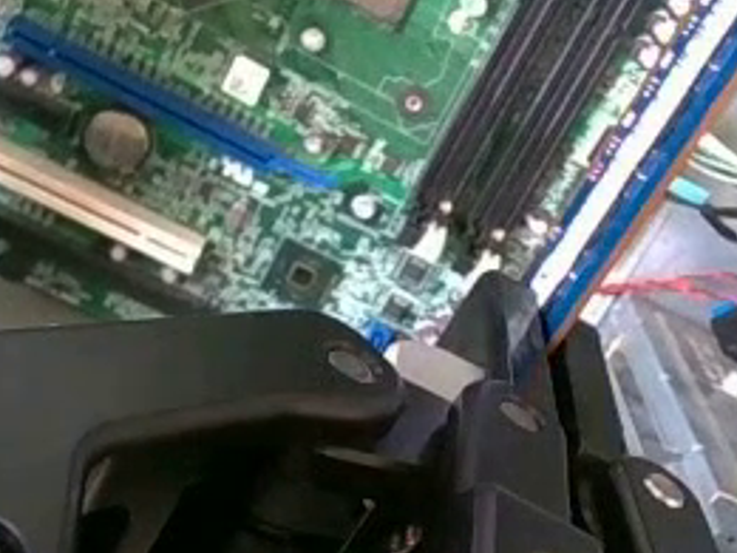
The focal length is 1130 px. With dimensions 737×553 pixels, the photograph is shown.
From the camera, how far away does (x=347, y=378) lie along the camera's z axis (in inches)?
4.36

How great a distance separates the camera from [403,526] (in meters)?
0.111

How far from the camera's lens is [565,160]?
37.6 centimetres

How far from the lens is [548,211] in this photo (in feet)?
1.259

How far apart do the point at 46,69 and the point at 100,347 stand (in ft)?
0.971

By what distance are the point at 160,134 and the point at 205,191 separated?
0.076 feet

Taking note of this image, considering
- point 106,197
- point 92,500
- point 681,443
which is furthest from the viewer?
point 106,197

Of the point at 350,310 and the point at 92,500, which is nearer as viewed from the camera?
the point at 92,500

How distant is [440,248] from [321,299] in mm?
50

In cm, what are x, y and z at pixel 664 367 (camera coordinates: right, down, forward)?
(9.3, 2.9, 34.6)

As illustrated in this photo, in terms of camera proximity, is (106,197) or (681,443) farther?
(106,197)

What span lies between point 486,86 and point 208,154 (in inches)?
3.72

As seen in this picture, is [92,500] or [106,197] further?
[106,197]

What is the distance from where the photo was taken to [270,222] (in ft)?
1.285

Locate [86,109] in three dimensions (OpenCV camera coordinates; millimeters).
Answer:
(-90, -53, 381)

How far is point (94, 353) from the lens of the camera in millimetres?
98

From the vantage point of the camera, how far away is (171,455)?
95 mm

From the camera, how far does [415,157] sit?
0.382 metres

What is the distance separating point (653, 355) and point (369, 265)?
0.340 ft

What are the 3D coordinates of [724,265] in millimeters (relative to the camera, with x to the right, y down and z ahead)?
(129, -4, 400)

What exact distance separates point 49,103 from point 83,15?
0.029 metres

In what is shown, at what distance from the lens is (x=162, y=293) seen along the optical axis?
401mm

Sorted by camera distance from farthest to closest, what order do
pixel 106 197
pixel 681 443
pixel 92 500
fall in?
pixel 106 197 → pixel 681 443 → pixel 92 500
